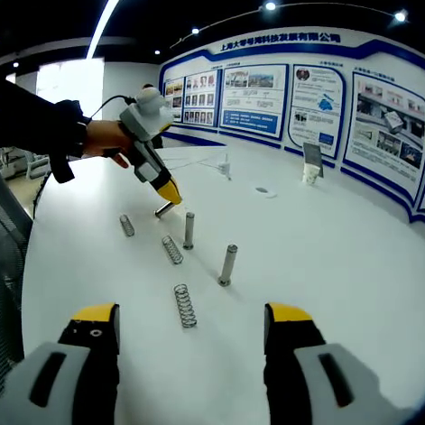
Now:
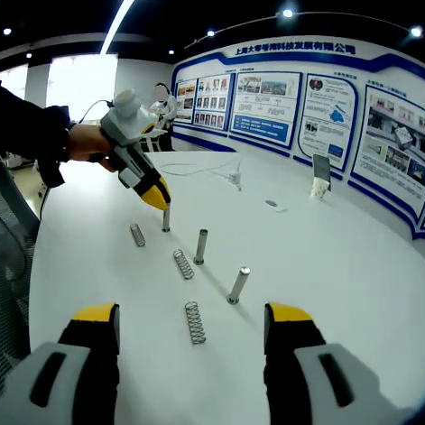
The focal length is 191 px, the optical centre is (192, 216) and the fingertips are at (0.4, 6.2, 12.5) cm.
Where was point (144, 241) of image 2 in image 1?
[133, 231]
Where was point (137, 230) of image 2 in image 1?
[127, 221]
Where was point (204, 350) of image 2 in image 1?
[196, 333]
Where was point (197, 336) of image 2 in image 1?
[187, 319]
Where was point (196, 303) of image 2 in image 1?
[185, 286]
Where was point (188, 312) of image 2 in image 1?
[177, 295]
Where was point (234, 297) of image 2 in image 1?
[225, 279]
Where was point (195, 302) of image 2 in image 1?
[184, 285]
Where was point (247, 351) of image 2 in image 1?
[239, 331]
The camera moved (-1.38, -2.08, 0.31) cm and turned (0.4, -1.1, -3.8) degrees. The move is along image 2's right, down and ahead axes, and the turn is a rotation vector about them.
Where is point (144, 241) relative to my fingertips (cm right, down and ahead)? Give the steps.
Match in image 1: (133, 231)
Lens distortion: too large to triangulate
Depth ≈ 30.8 cm
Right of the camera ≈ -8.0 cm
Down from the camera ≈ 4.1 cm
Offset = (right, down, depth) - fingertips = (-8.0, 4.1, 30.8) - (0.4, 6.2, 12.5) = (-8.4, -2.1, 18.3) cm
If I closed now, would that point be between the fingertips? no
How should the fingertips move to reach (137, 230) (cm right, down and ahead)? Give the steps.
Match in image 1: (127, 221)
Lens distortion: small
Without the rotation = (127, 221) rotated by (-0.4, 1.1, 3.8) degrees = (131, 218)
Shift in y = 218 - 230 = -12 px
Pixels from centre = 218 - 216 = 2 px
Depth = (focal length * move down - pixels from centre * move ahead) / shift = (191 * (-2.08) - 2 * 0.31) / (-12) = (-397.28 - 0.62) / (-12) = -397.9 / (-12) = 33.2 cm
Right of the camera ≈ -9.9 cm
Down from the camera ≈ 2.5 cm
Offset = (right, down, depth) - fingertips = (-9.9, 2.5, 33.2) - (0.4, 6.2, 12.5) = (-10.3, -3.7, 20.7) cm
If I closed now, would that point be between the fingertips? no
